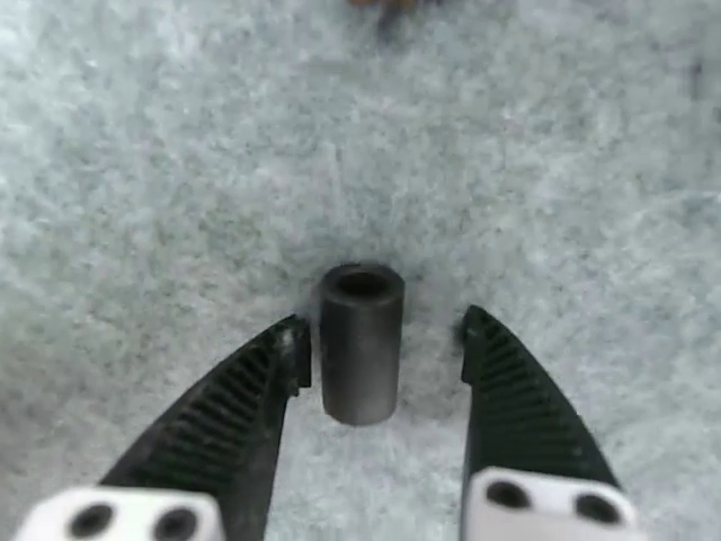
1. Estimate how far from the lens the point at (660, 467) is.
13.4 centimetres.
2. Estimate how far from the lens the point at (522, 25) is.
8.2 centimetres.
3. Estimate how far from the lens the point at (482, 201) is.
9.7 centimetres.
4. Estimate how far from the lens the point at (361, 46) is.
8.4 centimetres.
